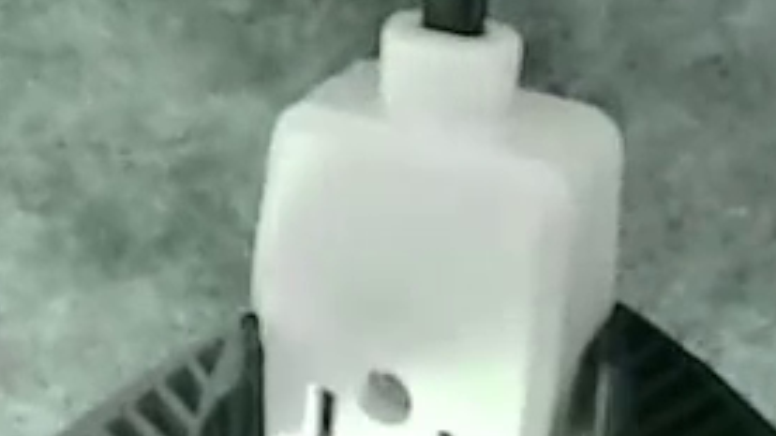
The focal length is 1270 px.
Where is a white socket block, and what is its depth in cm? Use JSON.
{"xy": [428, 333], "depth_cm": 10.9}
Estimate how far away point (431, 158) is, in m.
0.105
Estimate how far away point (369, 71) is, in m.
0.116
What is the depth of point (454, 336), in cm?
10.8
